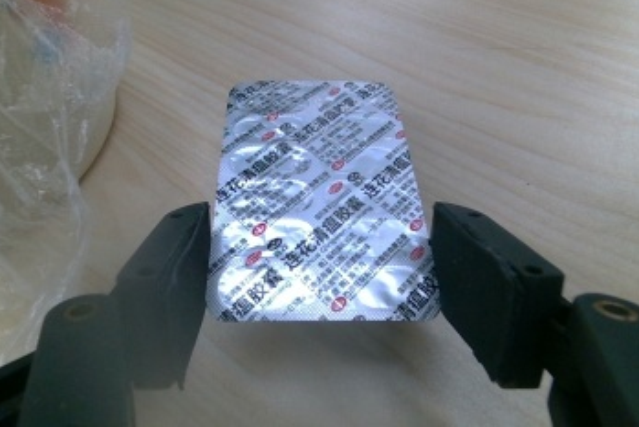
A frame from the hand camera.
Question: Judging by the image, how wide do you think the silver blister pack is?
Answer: 4.8 cm

